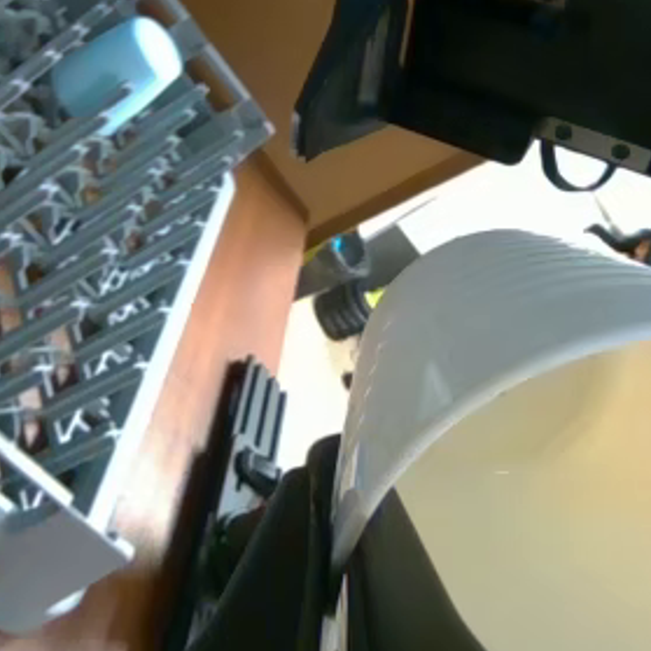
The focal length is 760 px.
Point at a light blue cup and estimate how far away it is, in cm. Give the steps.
Pixel: (131, 54)
Edges: (68, 110), (168, 33)
Apparent size = sqrt((168 - 68)^2 + (110 - 33)^2) = 126 px
Actual size: about 10.2 cm
Depth = focal length * actual size / apparent size = 760 * 10.2 / 126 = 61.5 cm
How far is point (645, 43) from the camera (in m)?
0.227
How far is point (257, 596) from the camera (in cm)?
6.3
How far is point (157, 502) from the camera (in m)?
0.540
